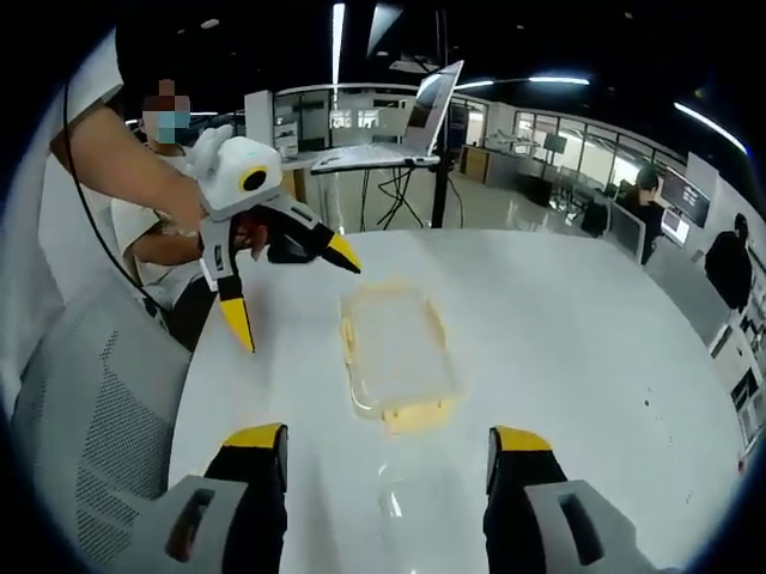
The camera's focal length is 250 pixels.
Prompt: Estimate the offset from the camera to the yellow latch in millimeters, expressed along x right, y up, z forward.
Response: (26, -99, 213)

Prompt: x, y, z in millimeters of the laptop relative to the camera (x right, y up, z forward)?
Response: (101, 435, 452)

